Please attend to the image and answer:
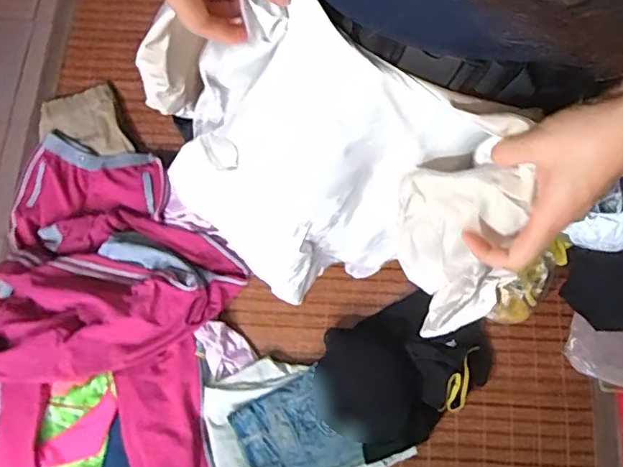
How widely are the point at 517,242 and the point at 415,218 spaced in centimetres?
11.4

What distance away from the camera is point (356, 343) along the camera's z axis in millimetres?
1161

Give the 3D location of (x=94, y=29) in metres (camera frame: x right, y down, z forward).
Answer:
(-0.576, -0.546, 1.429)

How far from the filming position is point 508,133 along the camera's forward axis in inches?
14.14

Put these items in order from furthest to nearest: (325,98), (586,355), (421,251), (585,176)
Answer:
(586,355) > (421,251) > (325,98) > (585,176)

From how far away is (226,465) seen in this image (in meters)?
1.161

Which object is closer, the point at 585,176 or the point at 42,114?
the point at 585,176

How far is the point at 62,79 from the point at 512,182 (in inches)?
53.11

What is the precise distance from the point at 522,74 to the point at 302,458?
0.991 meters

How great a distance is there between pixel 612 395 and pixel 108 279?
1.131m

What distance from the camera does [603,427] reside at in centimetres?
111.2

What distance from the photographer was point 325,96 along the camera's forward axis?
42.0 cm

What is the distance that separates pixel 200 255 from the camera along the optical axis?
1221 millimetres

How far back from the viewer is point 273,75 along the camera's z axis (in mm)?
432

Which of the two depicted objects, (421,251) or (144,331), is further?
(144,331)

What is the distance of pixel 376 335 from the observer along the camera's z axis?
1.164 meters

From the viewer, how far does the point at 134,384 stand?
1.157m

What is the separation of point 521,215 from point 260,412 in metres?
0.903

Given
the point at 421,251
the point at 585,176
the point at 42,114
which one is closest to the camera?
the point at 585,176

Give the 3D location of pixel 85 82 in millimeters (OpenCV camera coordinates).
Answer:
(-585, -398, 1410)

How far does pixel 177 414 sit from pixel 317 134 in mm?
910

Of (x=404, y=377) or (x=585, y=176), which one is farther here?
(x=404, y=377)

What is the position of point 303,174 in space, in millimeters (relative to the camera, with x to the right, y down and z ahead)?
(-7, -60, 526)
